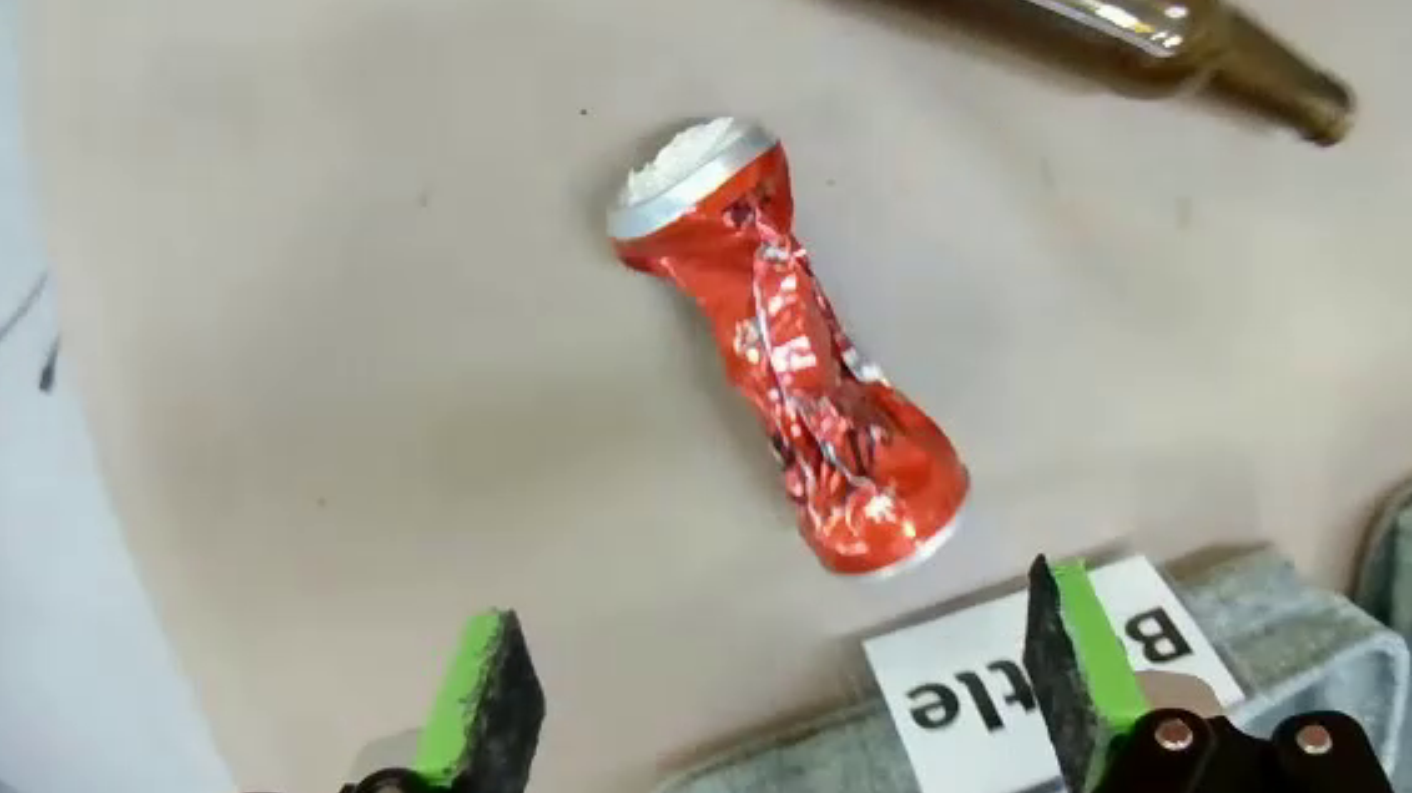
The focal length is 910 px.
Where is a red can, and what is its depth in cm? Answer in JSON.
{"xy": [787, 347], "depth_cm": 22.9}
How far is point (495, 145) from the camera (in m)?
0.24
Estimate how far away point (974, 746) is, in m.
0.25
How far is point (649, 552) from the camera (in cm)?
27.9
